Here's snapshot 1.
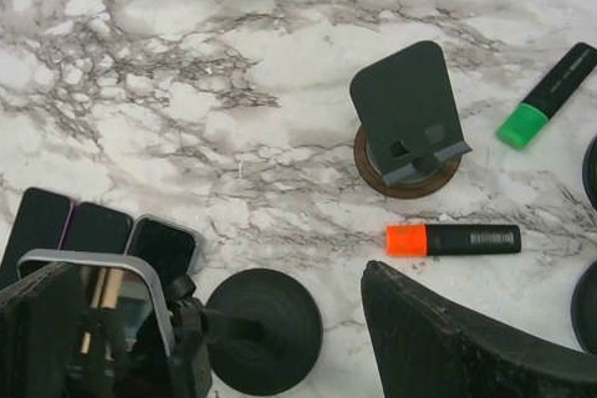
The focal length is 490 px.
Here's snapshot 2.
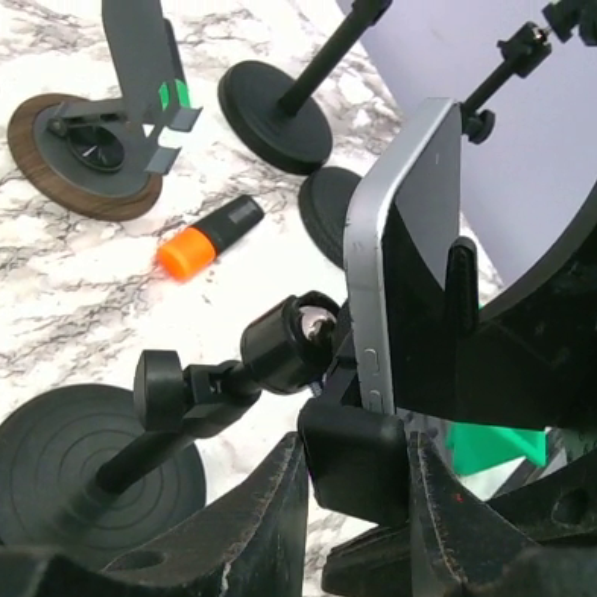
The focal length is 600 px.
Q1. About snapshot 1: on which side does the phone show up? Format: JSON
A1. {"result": "left"}

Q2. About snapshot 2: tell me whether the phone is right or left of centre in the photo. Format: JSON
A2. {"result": "right"}

